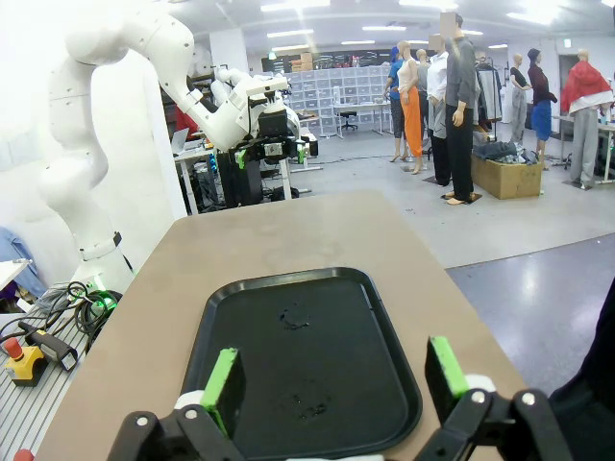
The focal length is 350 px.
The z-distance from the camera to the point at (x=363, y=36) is 5.43 meters.
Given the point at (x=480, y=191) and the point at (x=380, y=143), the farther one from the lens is the point at (x=380, y=143).
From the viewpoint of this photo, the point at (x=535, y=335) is 1.54 meters away.
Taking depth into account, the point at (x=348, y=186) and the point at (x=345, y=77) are 2.72 meters apart.
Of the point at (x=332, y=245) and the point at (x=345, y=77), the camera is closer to the point at (x=332, y=245).
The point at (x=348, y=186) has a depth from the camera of 4.20 meters.
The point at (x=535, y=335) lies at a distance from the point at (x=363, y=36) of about 5.70 meters.
